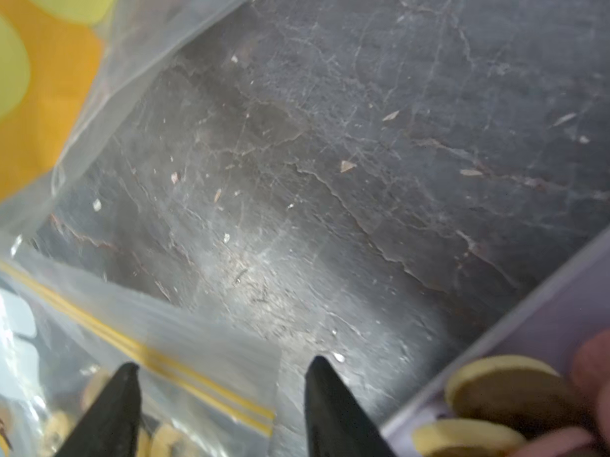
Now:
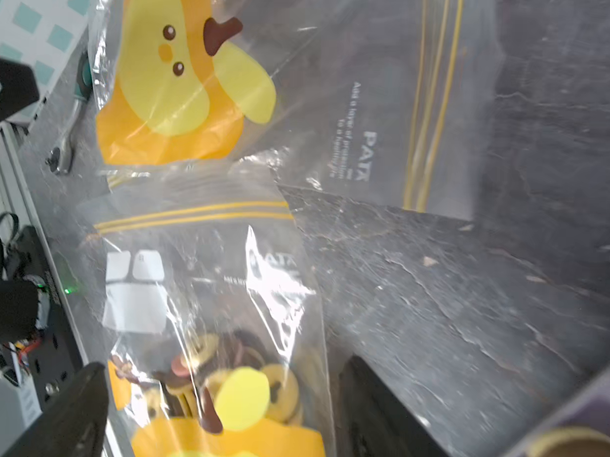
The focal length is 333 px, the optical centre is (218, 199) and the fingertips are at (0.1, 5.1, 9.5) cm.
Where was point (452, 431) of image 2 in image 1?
[369, 366]
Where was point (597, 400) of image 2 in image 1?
[532, 318]
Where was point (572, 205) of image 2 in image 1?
[523, 65]
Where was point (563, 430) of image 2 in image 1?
[488, 360]
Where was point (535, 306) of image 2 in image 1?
[469, 208]
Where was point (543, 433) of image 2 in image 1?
[465, 364]
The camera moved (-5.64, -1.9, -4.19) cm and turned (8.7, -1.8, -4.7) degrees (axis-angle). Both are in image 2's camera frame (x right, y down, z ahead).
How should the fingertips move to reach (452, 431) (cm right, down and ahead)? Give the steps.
Match in image 1: (369, 366)
Lens distortion: small
Corrected for the turn = (369, 366) rotated by (-8.7, 1.8, 4.7) degrees = (380, 453)
Shift in x = 380 − 452 = -72 px
Pixels from centre = 380 − 218 = 162 px
Depth = (focal length × move right − pixels from centre × move ahead) ÷ shift = (333 × (-5.64) − 162 × (-4.19)) ÷ (-72) = (-1878.12 − (-678.78)) ÷ (-72) = -1199.34 ÷ (-72) = 16.7 cm
Right of the camera ≈ 11.8 cm
Down from the camera ≈ 10.9 cm
Offset = (right, down, depth) − fingertips = (11.8, 10.9, 16.7) − (0.1, 5.1, 9.5) = (11.7, 5.8, 7.2) cm
Between the fingers? no
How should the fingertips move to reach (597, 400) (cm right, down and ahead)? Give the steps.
Match in image 1: (532, 318)
Lens distortion: small
Corrected for the turn = (532, 318) rotated by (-8.7, 1.8, 4.7) degrees = (564, 413)
Shift in x = 564 − 597 = -33 px
Pixels from centre = 564 − 218 = 346 px
Depth = (focal length × move right − pixels from centre × move ahead) ÷ shift = (333 × (-5.64) − 346 × (-4.19)) ÷ (-33) = (-1878.12 − (-1449.74)) ÷ (-33) = -428.38 ÷ (-33) = 13.0 cm
Right of the camera ≈ 14.9 cm
Down from the camera ≈ 7.4 cm
Offset = (right, down, depth) − fingertips = (14.9, 7.4, 13.0) − (0.1, 5.1, 9.5) = (14.8, 2.3, 3.5) cm
Between the fingers? no
